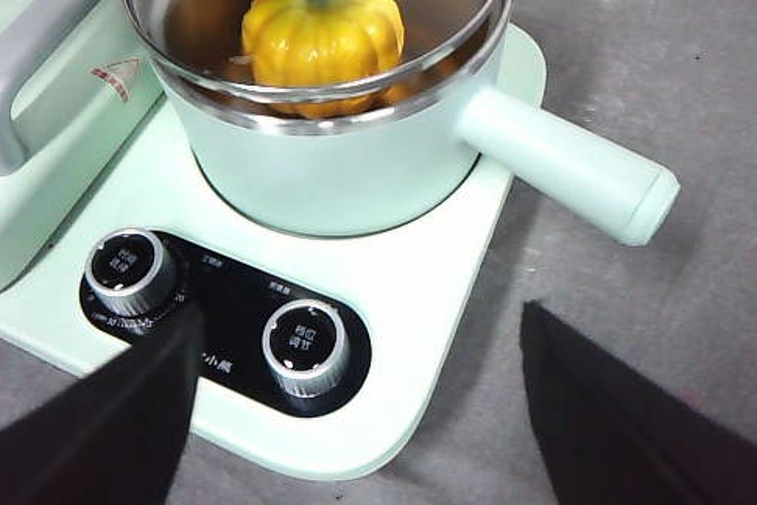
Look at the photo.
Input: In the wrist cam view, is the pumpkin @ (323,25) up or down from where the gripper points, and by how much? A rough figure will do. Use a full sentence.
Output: Seen from the wrist camera, the pumpkin @ (323,25) sits off the gripper axis vertically, at 12 millimetres up.
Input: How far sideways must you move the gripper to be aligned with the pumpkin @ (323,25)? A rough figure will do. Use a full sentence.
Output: Centering the tool tip on the pumpkin @ (323,25) calls for a sideways translation of 17 millimetres left.
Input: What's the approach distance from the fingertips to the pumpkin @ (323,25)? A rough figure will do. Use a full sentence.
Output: The along-axis distance from the fingertips to the pumpkin @ (323,25) works out to 224 millimetres.
